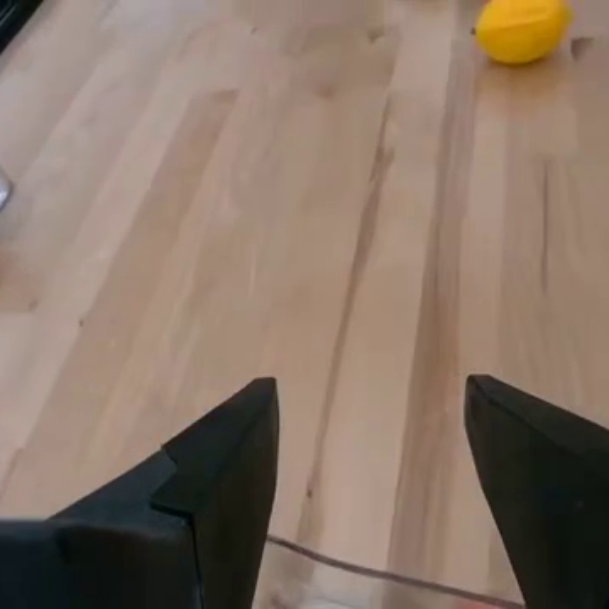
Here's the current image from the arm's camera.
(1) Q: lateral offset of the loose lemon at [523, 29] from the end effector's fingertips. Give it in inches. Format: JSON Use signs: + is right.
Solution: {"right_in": 5.6}
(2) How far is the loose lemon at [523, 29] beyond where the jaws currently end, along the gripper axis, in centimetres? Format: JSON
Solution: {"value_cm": 35.9}
